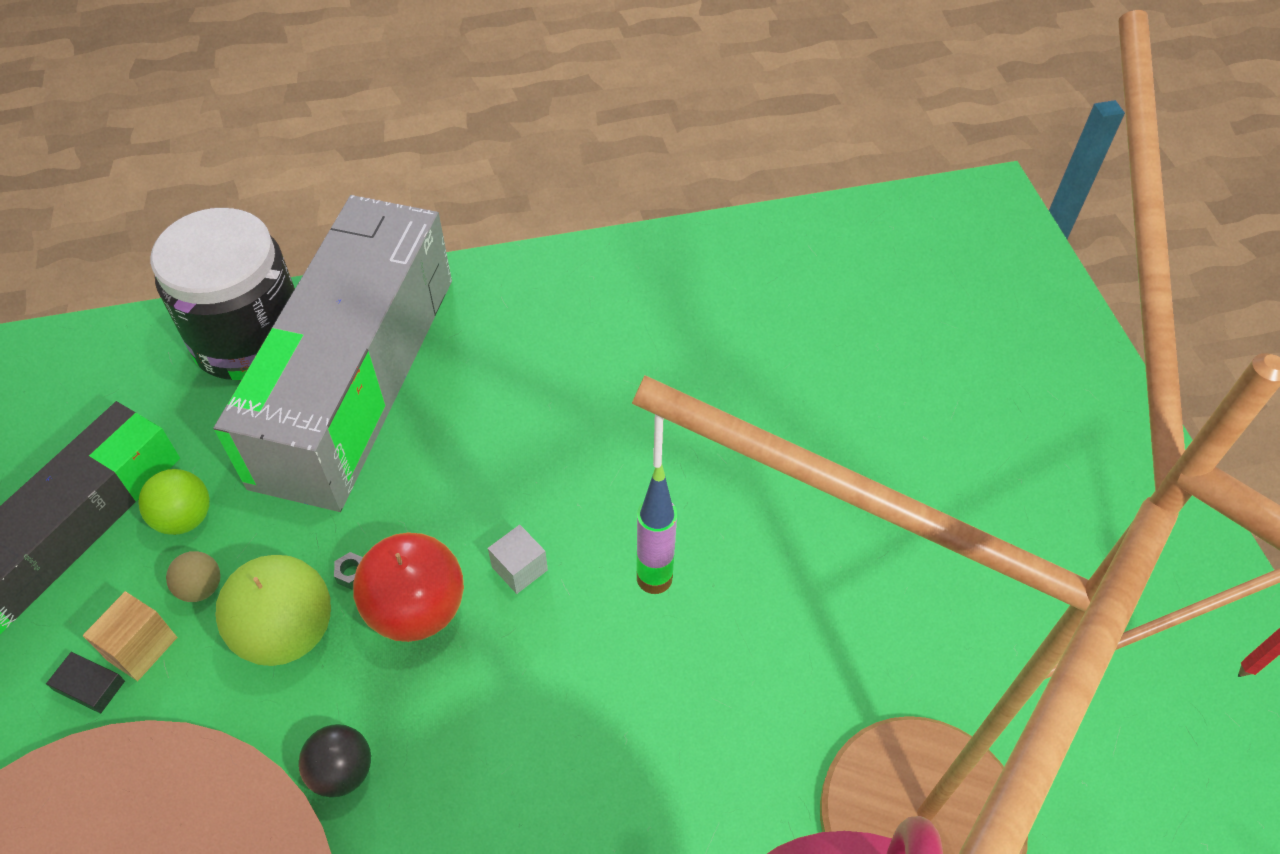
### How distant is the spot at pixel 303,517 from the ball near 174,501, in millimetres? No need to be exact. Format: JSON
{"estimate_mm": 81}

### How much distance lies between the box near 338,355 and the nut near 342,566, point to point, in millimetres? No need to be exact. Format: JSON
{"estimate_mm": 137}

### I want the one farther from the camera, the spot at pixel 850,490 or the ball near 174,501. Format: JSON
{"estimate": "ball near 174,501"}

